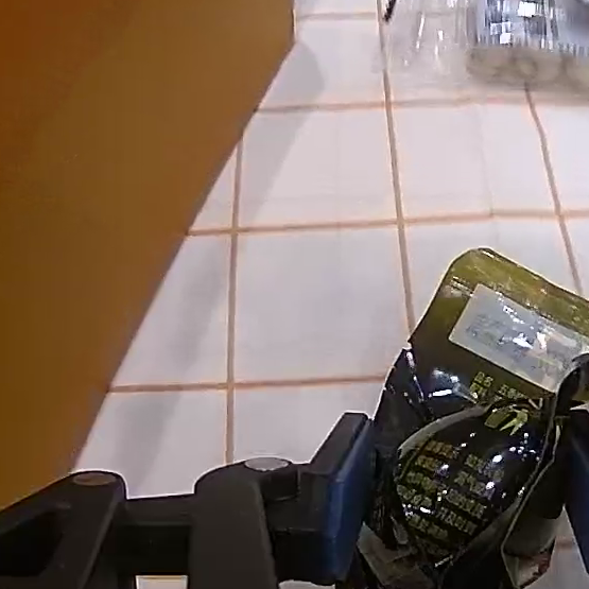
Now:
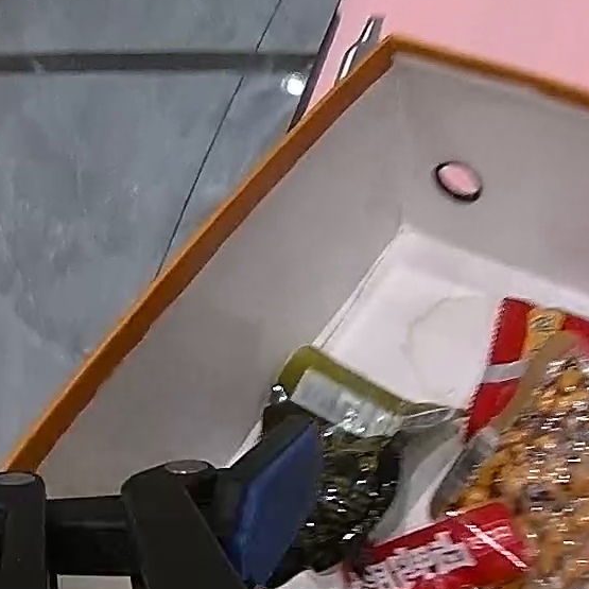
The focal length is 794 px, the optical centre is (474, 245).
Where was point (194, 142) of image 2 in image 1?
out of view
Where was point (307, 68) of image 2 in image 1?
out of view
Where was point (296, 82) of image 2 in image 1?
out of view
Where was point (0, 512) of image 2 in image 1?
on the gripper
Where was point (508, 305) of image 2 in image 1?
out of view
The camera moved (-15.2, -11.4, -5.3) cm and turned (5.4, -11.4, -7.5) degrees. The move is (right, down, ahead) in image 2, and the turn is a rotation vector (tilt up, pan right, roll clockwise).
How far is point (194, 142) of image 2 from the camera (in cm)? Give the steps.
In image 1: out of view, so can't triangulate
Estimated depth ~ 100.9 cm
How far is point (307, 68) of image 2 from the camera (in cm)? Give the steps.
In image 1: out of view, so can't triangulate
Estimated depth ~ 112.3 cm
